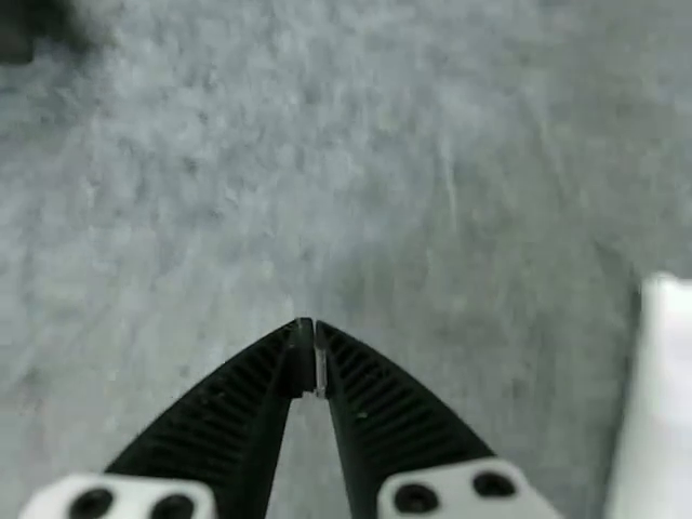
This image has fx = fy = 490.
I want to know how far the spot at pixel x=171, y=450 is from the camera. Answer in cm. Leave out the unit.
8.4

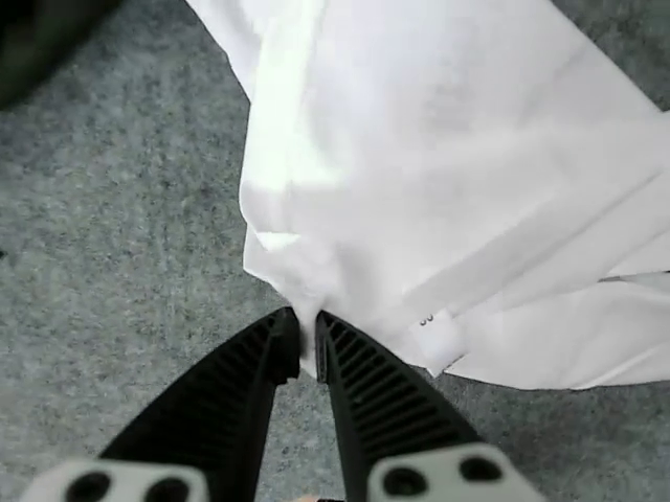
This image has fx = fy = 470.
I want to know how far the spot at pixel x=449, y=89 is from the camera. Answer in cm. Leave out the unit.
16.0

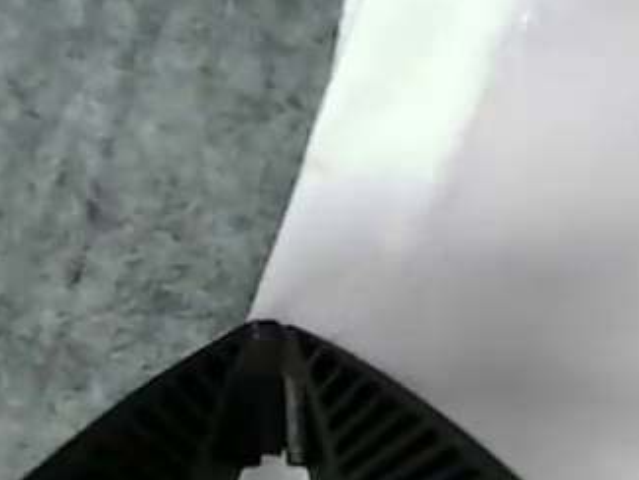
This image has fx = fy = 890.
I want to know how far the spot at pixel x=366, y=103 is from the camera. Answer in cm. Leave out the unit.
11.1

